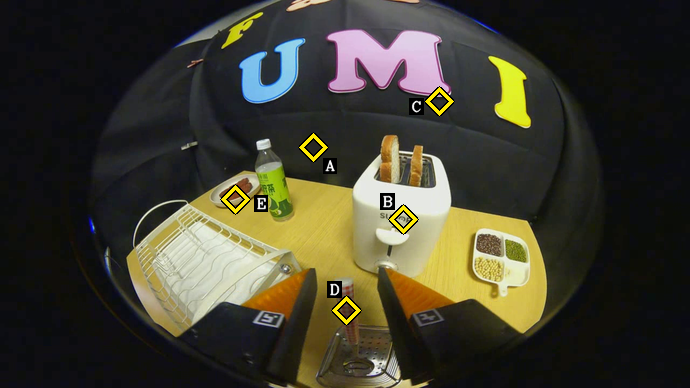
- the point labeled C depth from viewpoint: 0.361 m
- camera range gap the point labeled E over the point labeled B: 0.271 m
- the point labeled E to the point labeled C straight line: 0.673 m
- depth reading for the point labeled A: 0.571 m
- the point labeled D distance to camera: 0.113 m
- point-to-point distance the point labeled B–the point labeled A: 0.487 m
